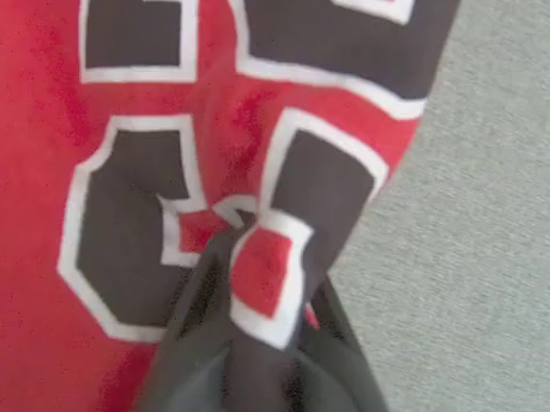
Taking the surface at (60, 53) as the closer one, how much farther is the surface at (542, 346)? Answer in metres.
0.141 m.
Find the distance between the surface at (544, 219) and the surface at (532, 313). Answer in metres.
0.039 m.
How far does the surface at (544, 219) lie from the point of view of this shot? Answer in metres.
0.253 m.
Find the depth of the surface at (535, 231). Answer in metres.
0.251 m.
